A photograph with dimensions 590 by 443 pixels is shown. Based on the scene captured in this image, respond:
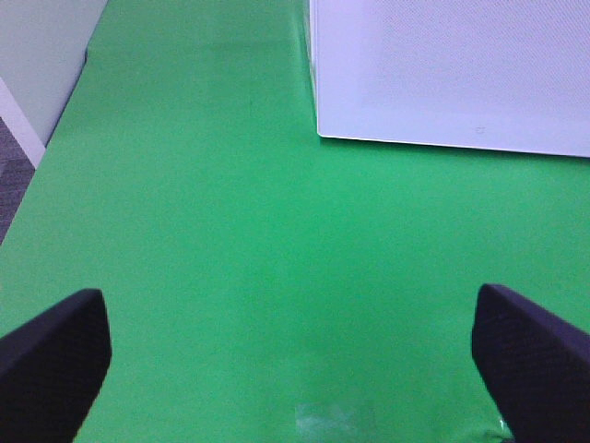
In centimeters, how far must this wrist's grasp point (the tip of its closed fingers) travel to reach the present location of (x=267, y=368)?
27.0

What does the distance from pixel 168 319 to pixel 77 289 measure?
9.9 cm

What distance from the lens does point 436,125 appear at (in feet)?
1.667

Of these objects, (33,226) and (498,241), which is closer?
(498,241)

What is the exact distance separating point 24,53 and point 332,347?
512 mm

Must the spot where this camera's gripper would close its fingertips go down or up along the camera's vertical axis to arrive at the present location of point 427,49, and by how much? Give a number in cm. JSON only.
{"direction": "up", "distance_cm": 17.9}

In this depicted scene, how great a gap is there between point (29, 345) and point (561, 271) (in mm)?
438

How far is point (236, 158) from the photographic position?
548 mm

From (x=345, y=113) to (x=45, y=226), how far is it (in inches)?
13.69

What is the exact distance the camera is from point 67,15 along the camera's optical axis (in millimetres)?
689

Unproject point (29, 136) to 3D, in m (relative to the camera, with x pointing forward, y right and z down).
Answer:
(0.587, -0.338, -0.083)

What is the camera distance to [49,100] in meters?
0.621

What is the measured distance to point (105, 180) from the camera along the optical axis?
21.15 inches

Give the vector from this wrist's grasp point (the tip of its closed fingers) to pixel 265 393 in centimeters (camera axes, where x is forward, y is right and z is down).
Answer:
(23.5, -2.1, 11.7)

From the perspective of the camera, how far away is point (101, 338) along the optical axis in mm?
116

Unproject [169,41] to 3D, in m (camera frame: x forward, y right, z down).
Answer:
(0.752, -0.204, -0.261)

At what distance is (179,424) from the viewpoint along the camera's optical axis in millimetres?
345

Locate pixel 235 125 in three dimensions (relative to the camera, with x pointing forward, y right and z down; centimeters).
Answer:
(59.1, -7.5, -9.9)

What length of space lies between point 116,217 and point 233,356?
8.48 inches

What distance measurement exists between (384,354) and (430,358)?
0.035 meters

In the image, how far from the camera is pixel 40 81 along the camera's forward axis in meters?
0.601

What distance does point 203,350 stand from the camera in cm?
38.4

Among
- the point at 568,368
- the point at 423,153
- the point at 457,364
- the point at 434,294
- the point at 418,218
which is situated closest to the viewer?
the point at 568,368

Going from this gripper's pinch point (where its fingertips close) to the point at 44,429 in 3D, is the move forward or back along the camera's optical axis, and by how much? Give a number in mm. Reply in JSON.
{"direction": "back", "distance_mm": 29}

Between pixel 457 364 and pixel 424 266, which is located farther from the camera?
pixel 424 266

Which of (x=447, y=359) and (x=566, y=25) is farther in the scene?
(x=566, y=25)

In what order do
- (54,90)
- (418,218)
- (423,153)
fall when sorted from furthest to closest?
(54,90) > (423,153) > (418,218)
